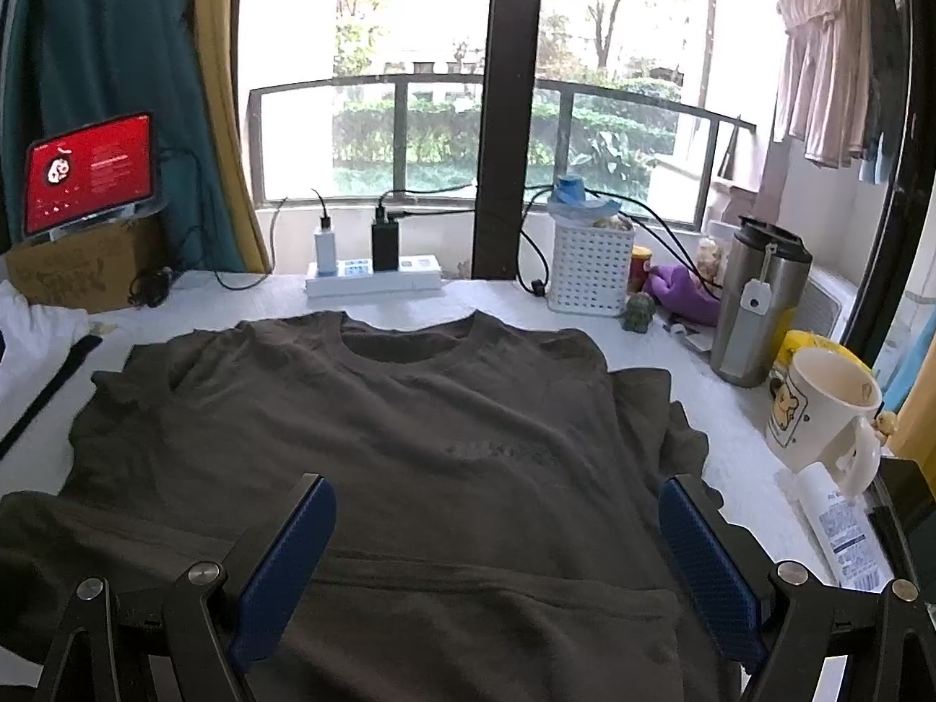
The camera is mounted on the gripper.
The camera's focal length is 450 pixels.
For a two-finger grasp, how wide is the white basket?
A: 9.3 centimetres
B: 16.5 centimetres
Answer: A: 9.3 centimetres
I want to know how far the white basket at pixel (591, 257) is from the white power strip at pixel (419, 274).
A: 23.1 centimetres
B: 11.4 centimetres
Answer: A: 23.1 centimetres
